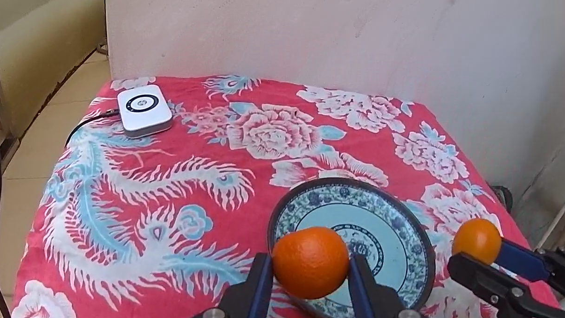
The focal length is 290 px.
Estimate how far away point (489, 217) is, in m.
0.319
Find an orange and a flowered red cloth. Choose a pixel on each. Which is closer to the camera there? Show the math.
Orange: pixel (310, 260), depth ≈ 11.0 cm
Flowered red cloth: pixel (145, 228), depth ≈ 20.4 cm
Depths: 11.0 < 20.4
Closer: orange
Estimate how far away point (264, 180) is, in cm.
27.7
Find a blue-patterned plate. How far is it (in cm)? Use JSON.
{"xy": [378, 228], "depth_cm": 26.1}
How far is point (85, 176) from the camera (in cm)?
21.9
